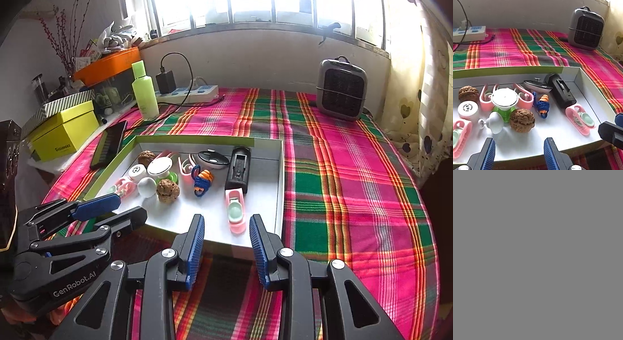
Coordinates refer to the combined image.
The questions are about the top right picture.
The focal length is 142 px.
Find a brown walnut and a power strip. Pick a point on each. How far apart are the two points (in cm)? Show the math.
Brown walnut: at (522, 120), depth ≈ 16.2 cm
Power strip: at (461, 33), depth ≈ 35.2 cm
Offset across the image ≈ 28.9 cm
Depth offset = 35.2 − 16.2 = 19.0 cm
Straight-line distance = √(offset across the image² + depth offset²) = √(28.9² + 19.0²) = 34.6 cm
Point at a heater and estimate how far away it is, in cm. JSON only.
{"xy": [586, 28], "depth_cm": 36.2}
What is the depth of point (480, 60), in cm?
29.1
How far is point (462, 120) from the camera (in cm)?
15.7
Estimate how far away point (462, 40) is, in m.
0.355
